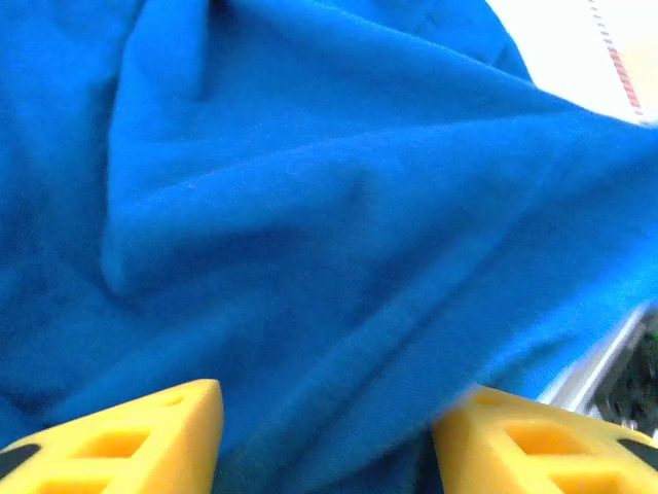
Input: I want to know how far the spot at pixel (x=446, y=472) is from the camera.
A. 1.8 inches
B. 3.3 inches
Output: B
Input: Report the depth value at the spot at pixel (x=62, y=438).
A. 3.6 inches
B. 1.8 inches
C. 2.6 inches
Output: C
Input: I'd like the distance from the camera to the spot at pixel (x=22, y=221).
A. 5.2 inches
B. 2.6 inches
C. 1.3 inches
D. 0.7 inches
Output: A
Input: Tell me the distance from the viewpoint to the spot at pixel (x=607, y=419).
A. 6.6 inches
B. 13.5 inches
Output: B
